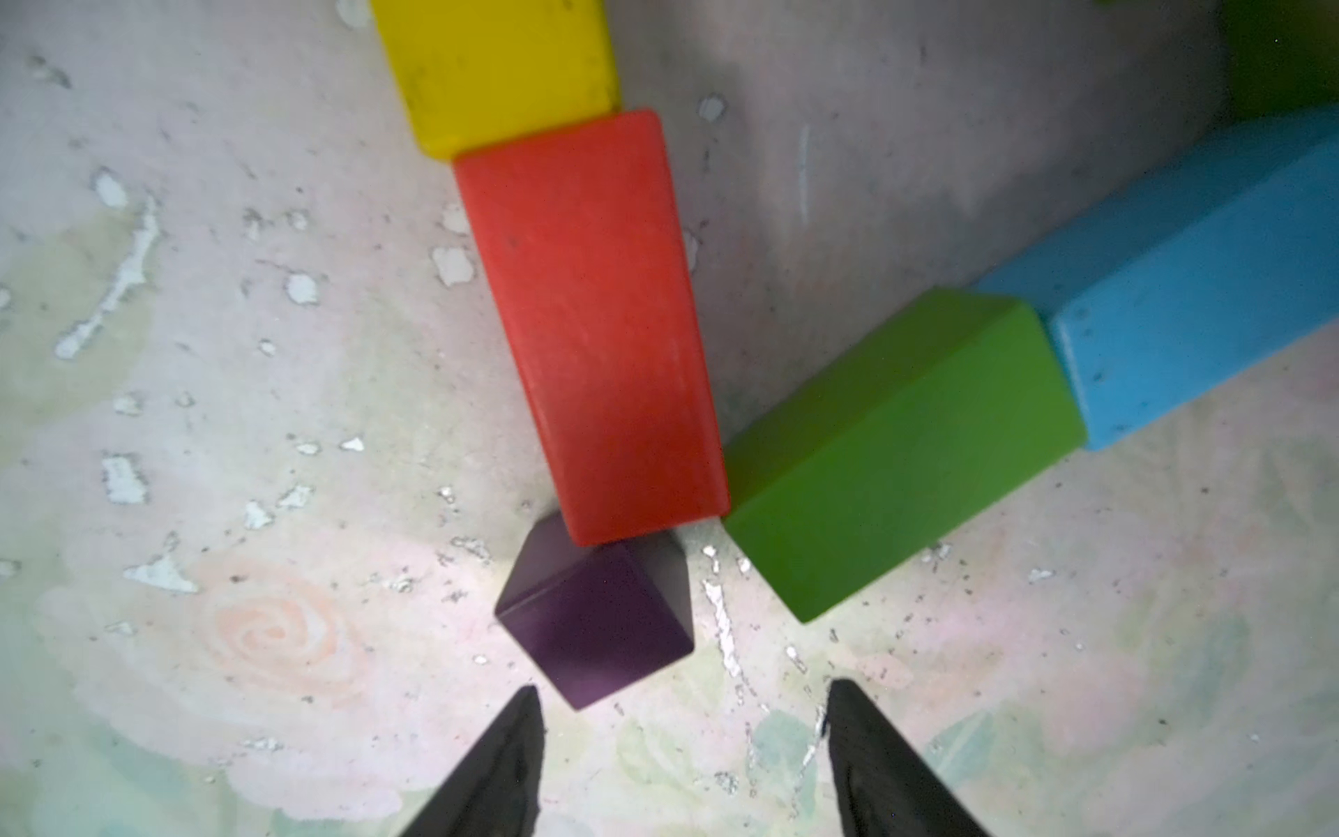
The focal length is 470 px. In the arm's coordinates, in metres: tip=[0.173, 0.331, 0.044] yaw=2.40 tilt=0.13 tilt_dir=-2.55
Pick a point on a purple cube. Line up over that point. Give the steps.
Purple cube: pixel (602, 616)
Where the gripper would land: (671, 591)
Offset right in the picture ≈ -0.014 m
Offset up in the picture ≈ 0.017 m (measured in the arm's xy plane; from this camera angle, the point appears below the landing spot)
Picture right, in the arm's axes = (cos(yaw), sin(yaw)) = (cos(2.40), sin(2.40)) = (-0.737, 0.675)
Picture up, in the arm's axes = (-sin(yaw), cos(yaw)) = (-0.675, -0.737)
Move = offset right × picture right + offset up × picture up = -0.014 × (-0.737, 0.675) + 0.017 × (-0.675, -0.737) = (-0.001, -0.022) m
New position = tip + move = (0.173, 0.331) + (-0.001, -0.022) = (0.172, 0.309) m
Length of the move = √((-0.001)² + (-0.022)²) = 0.022 m
Lined up before moving (within 0.02 m)? 0.022 ≥ 0.02, so no
